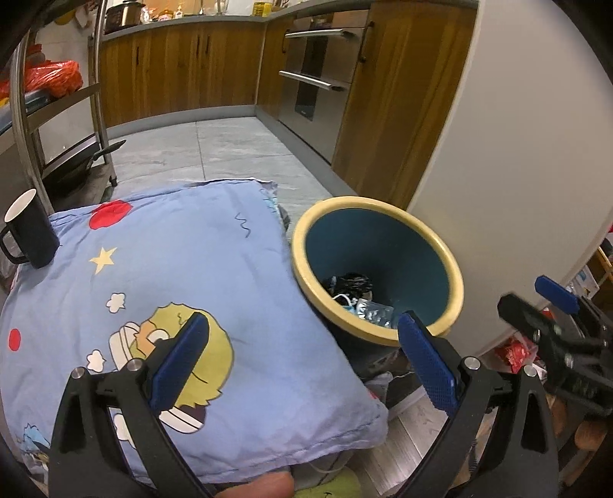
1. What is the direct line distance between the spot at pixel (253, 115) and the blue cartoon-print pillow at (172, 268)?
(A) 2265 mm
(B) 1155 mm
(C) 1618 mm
(C)
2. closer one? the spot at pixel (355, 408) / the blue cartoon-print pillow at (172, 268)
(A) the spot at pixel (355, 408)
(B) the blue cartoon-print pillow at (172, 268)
(A)
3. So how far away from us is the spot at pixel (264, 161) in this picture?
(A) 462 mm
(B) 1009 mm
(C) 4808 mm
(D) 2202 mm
(B)
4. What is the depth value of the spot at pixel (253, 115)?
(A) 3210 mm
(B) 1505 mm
(B)
